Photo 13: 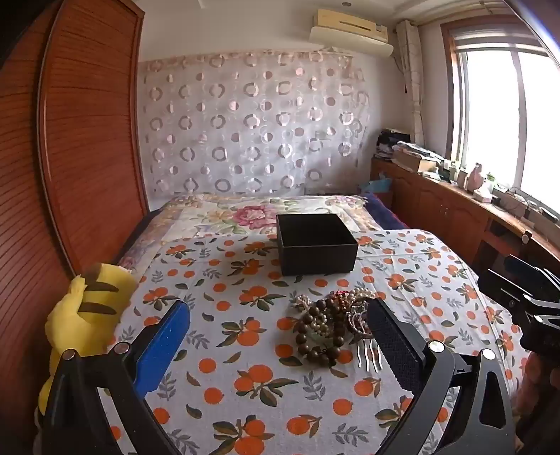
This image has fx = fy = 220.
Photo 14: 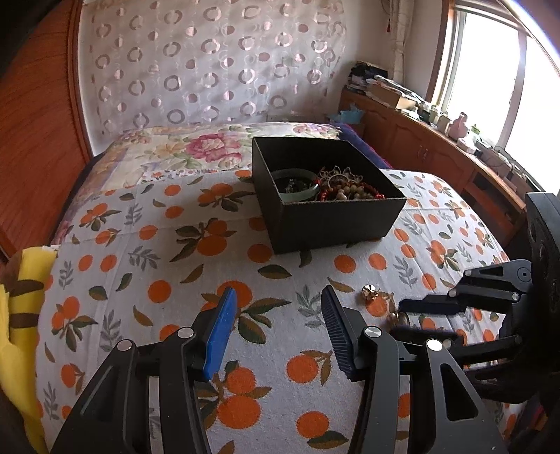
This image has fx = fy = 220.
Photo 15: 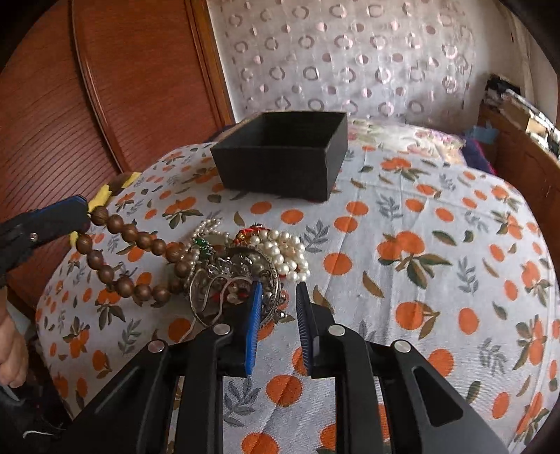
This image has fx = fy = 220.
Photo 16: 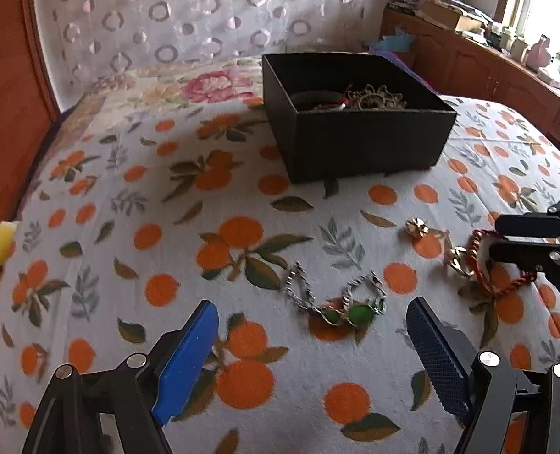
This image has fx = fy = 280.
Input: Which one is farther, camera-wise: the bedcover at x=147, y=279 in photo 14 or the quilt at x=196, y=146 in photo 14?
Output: The quilt
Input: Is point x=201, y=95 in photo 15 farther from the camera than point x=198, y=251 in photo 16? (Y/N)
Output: Y
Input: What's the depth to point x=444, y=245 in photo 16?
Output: Roughly 0.16 m
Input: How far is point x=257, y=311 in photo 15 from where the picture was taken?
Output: Roughly 0.09 m
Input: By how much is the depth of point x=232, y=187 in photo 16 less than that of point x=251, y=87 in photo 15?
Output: 1.59 m
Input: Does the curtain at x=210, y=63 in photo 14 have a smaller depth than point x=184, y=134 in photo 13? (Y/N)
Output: Y
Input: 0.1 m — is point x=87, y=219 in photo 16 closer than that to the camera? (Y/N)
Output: N
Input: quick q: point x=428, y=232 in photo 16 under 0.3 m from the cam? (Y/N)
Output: Y
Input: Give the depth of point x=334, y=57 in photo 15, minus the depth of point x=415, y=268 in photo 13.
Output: 0.95 m
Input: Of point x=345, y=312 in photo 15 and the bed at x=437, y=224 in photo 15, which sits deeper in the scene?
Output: The bed at x=437, y=224 in photo 15
